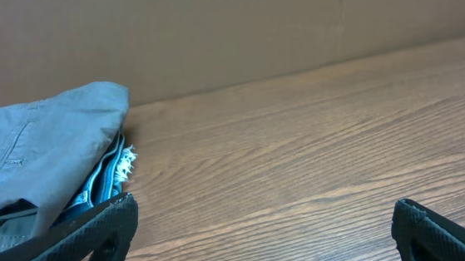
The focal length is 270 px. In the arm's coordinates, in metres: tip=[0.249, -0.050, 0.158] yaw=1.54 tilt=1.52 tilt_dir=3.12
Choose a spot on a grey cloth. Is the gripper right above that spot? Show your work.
Grey cloth: at (60, 129)
Spot straight below the gripper: below the image
Error right in the image ~ -0.298 m
Error up in the image ~ 0.242 m
Image right, in the arm's axes = (cos(yaw), sin(yaw)) = (cos(1.54), sin(1.54)) = (0.031, 1.000)
Image up, in the arm's axes = (-sin(yaw), cos(yaw)) = (-1.000, 0.031)
Move = error right * image right + error up * image up = -0.298 * (0.031, 1.000) + 0.242 * (-1.000, 0.031) = (-0.251, -0.290) m
Target = tip + move = (0.249, -0.050) + (-0.251, -0.290) = (-0.002, -0.340) m
Distance to move = sqrt((-0.251)**2 + (-0.290)**2) = 0.384 m
Lined up (within 0.02 m)? 0.384 >= 0.02, so no
